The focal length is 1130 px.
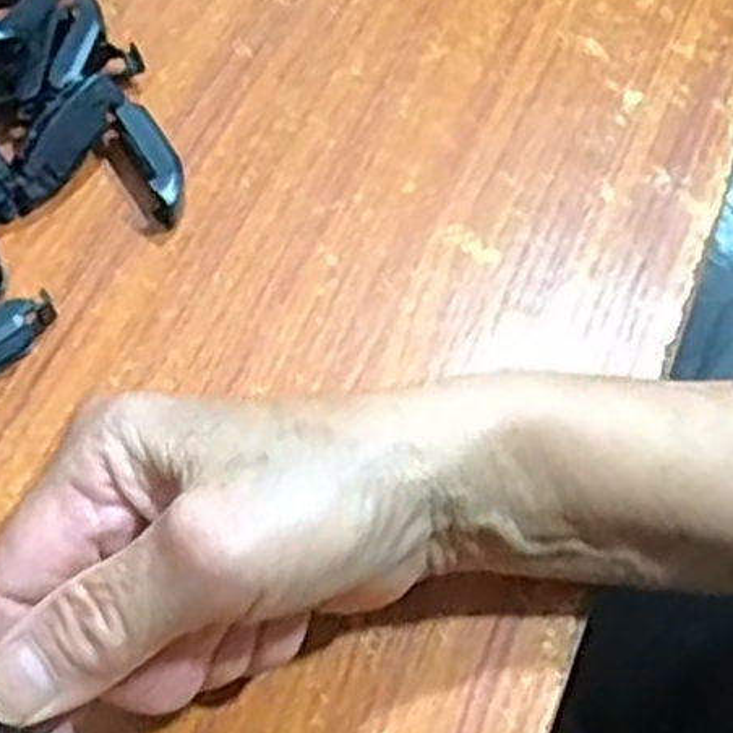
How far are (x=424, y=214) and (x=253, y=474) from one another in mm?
168

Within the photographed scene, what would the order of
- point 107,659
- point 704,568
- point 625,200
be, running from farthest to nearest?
point 625,200, point 704,568, point 107,659

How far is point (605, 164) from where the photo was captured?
1.310 ft

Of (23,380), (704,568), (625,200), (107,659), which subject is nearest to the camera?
(107,659)

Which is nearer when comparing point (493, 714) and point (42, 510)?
point (42, 510)

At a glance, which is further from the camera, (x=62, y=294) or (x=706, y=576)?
(x=62, y=294)

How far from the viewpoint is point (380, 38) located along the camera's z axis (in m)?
0.429

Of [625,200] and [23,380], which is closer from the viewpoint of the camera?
[23,380]

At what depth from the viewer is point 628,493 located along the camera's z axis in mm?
284

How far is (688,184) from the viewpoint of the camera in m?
0.397

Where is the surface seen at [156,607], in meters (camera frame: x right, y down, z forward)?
(-0.044, 0.051, 0.238)

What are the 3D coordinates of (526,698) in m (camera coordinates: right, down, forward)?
(0.043, 0.089, 0.309)

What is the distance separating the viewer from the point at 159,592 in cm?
23.7

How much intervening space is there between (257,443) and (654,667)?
0.770 feet

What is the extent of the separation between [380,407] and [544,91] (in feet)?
0.645

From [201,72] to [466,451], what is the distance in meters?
0.215

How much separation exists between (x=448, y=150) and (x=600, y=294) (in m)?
0.076

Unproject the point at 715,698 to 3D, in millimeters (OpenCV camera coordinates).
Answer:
(126, 119, 420)

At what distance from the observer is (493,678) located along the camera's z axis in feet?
1.023

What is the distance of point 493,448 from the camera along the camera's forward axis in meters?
0.272

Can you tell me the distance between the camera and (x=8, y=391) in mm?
350

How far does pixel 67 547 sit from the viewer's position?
0.259 metres

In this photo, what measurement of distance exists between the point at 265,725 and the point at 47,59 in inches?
9.65
